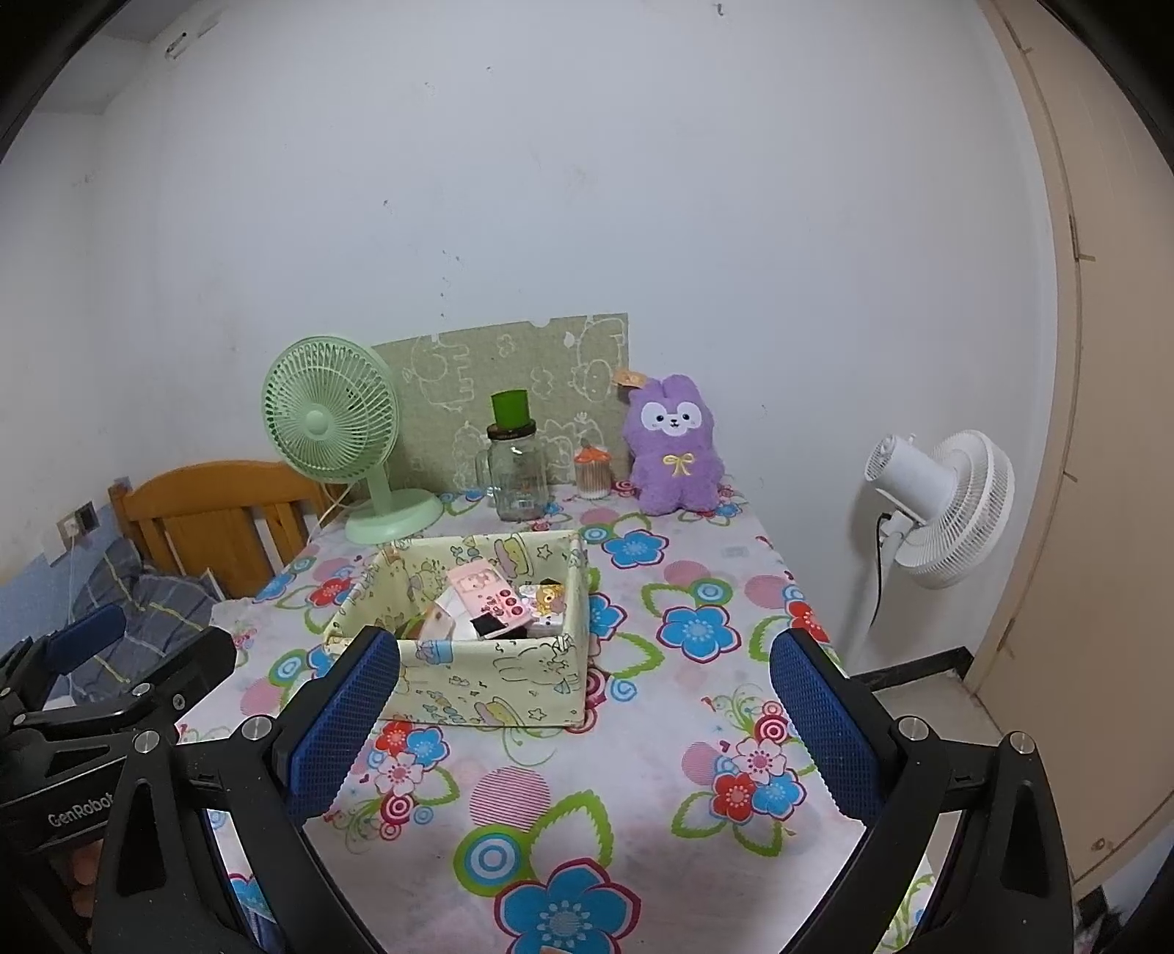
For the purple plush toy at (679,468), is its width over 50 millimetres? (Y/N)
Y.
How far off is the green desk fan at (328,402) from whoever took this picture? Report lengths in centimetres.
Somewhere near 51.4 centimetres.
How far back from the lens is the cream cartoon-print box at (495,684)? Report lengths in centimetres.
Looks like 30.3 centimetres.
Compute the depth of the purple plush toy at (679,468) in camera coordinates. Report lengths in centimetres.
Around 63.2 centimetres.
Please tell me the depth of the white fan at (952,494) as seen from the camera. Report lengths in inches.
About 22.0 inches from the camera.
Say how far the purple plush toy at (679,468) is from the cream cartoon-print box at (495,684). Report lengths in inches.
Estimated: 16.7 inches.
